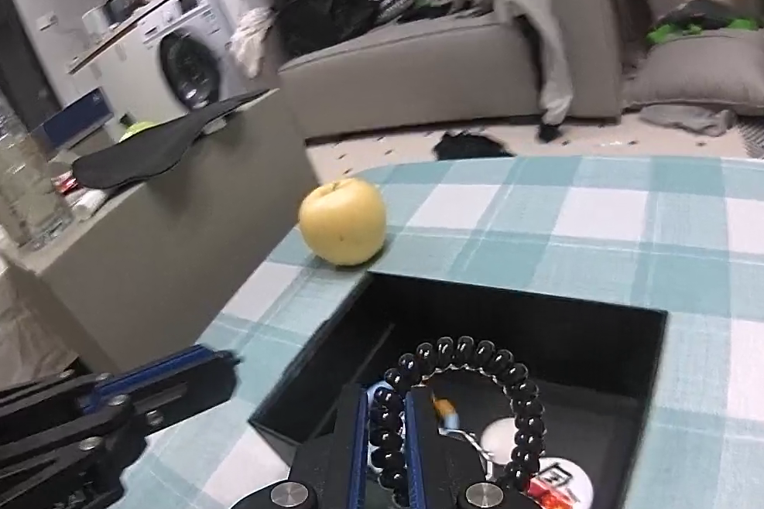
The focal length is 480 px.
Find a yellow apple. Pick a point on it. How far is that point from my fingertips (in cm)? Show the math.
Where the fingertips would meet: pixel (391, 408), depth: about 12.9 cm
Yellow apple: pixel (343, 221), depth: about 38.5 cm
Ahead = object depth - fingertip depth = 38.5 - 12.9 = 25.6 cm
Right of the fingertips: about -3.7 cm
Down from the fingertips: about -8.2 cm
Distance = sqrt(ahead^2 + right^2 + down^2) = sqrt(25.6^2 + (-3.7)^2 + (-8.2)^2) = 27.1 cm
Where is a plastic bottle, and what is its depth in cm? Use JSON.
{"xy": [2, 152], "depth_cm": 35.5}
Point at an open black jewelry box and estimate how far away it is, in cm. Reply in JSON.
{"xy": [637, 353], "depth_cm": 21.3}
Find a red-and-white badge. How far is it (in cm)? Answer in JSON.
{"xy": [560, 488], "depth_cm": 20.6}
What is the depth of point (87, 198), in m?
0.404
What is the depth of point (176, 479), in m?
0.293
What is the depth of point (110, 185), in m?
0.415
